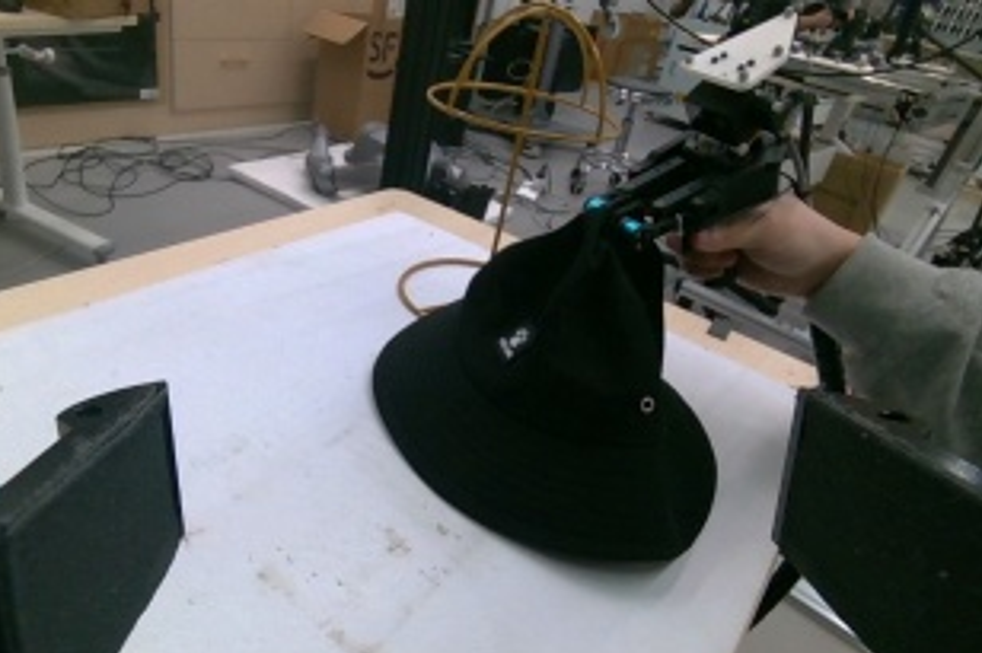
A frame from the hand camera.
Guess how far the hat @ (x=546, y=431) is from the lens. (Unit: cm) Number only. 47.8
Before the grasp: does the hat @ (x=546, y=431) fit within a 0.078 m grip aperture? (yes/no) No
